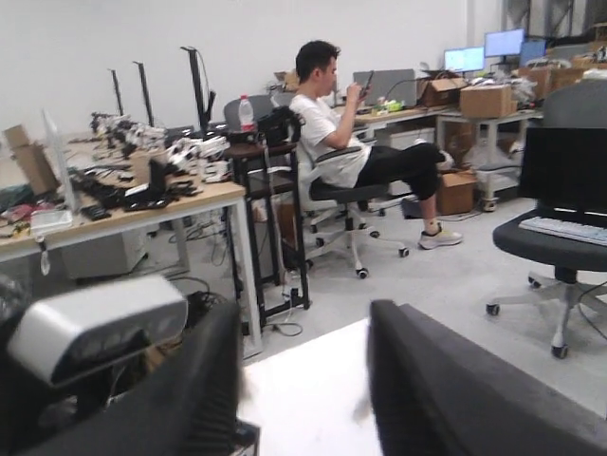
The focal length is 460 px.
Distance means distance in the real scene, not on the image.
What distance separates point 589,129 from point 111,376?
2.07m

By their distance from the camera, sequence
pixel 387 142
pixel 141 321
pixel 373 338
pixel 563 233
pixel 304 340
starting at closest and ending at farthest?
pixel 373 338
pixel 141 321
pixel 563 233
pixel 304 340
pixel 387 142

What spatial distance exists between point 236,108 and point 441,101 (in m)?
1.63

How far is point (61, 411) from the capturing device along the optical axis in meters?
0.21

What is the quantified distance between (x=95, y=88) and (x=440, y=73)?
289.0 centimetres

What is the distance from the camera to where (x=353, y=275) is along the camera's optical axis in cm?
266.4

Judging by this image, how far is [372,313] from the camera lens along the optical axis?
0.11 metres

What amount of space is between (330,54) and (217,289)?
1416mm

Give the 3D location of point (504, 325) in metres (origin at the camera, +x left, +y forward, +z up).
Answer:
(-0.877, 2.060, -0.521)

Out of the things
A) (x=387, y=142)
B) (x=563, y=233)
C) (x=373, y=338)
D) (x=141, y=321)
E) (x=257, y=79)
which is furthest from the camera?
(x=257, y=79)

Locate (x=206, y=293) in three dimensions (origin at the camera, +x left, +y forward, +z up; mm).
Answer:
(476, 2268, -420)

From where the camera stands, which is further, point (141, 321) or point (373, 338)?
point (141, 321)

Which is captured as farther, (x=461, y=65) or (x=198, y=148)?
(x=461, y=65)

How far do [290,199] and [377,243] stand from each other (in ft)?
2.24

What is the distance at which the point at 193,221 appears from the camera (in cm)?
356.1

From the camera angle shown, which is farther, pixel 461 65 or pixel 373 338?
pixel 461 65

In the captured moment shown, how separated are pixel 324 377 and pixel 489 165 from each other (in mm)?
1676

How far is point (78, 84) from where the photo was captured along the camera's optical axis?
155.71 inches

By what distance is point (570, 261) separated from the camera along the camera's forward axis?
5.736ft

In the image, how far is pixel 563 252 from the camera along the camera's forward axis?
5.763 feet

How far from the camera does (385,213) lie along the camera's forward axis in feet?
11.93

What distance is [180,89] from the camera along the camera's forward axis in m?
4.32

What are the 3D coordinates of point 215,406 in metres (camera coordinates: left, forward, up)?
(0.017, 0.091, -0.039)
